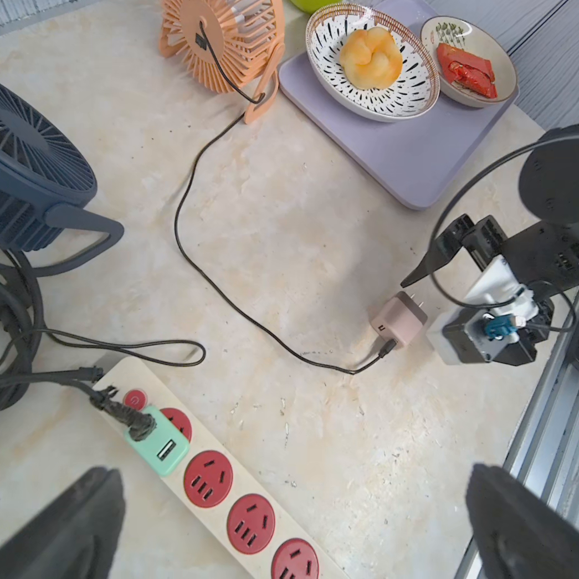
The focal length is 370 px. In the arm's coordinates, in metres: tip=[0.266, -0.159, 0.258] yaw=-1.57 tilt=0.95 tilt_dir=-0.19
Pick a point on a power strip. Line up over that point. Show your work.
Power strip: at (230, 501)
Spot straight below the gripper: (212, 466)
Error right in the image ≈ 0.016 m
Error up in the image ≈ -0.022 m
Image right, in the arm's axes = (cos(yaw), sin(yaw)) = (cos(-1.57), sin(-1.57)) = (0.001, -1.000)
Image up, in the arm's axes = (-sin(yaw), cos(yaw)) = (1.000, 0.001)
Move = error right × image right + error up × image up = 0.016 × (0.001, -1.000) + (-0.022) × (1.000, 0.001) = (-0.022, -0.016) m
New position = tip + move = (0.266, -0.159) + (-0.022, -0.016) = (0.244, -0.175) m
Distance to move = √((-0.022)² + (-0.016)²) = 0.027 m
Lined up before the move (within 0.02 m)? 0.027 ≥ 0.02, so no
